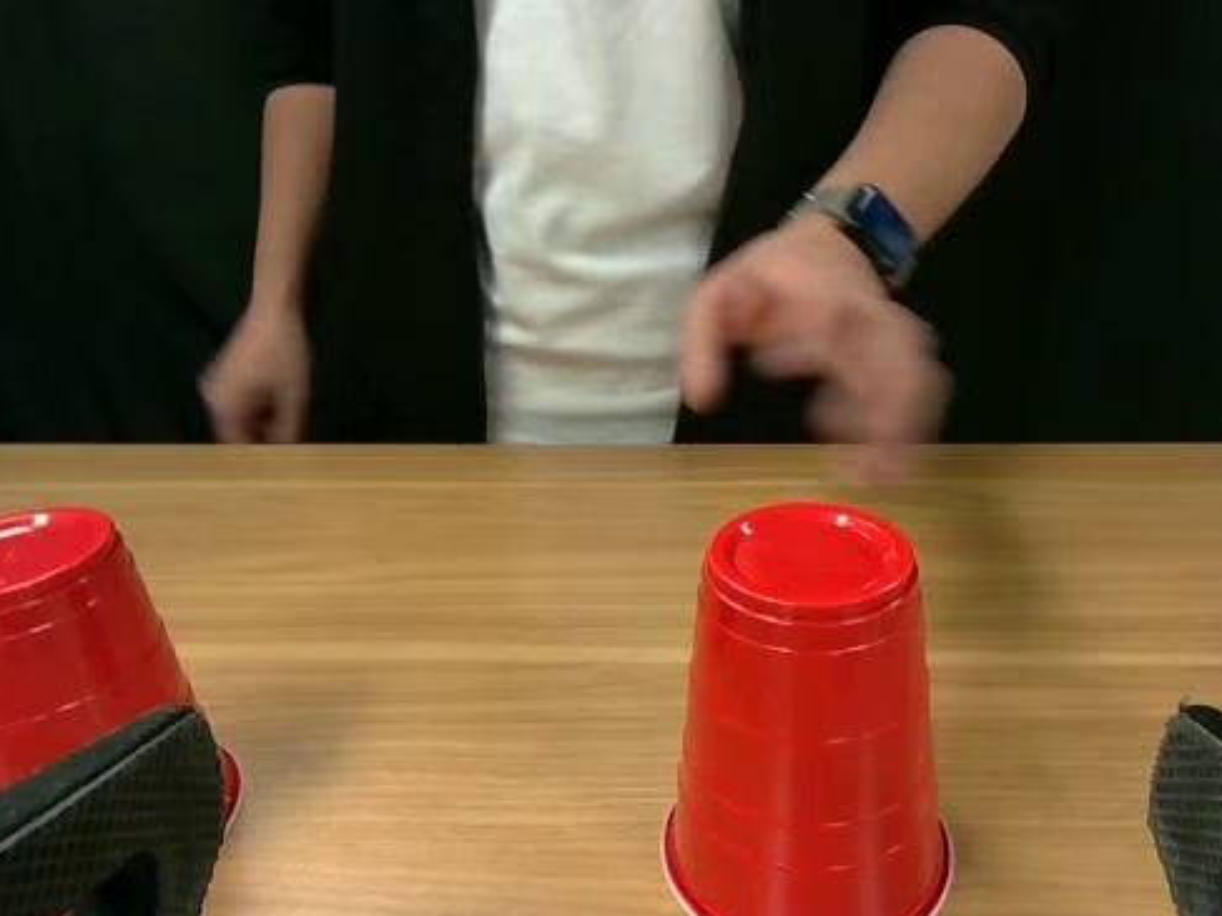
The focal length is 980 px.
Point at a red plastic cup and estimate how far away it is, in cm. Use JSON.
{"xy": [806, 841], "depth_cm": 28.3}
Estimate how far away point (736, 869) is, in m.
0.28
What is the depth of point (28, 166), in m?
0.78
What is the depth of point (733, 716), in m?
0.27
